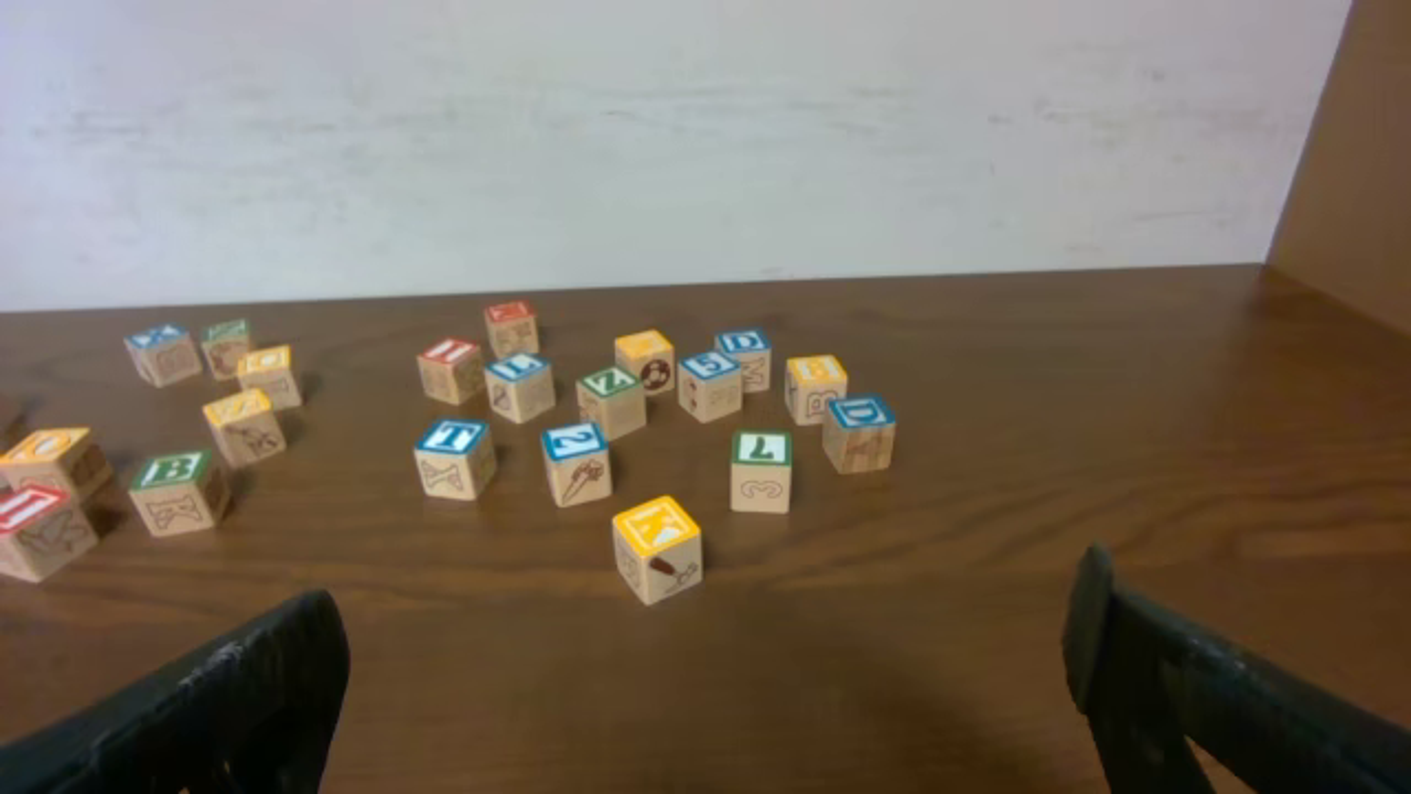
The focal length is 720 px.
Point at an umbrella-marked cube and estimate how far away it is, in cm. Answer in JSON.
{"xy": [47, 530], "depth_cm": 32.9}
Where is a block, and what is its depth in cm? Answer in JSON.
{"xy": [653, 530], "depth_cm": 30.8}
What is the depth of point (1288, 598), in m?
0.309
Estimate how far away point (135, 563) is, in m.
0.339
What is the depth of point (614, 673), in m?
0.283
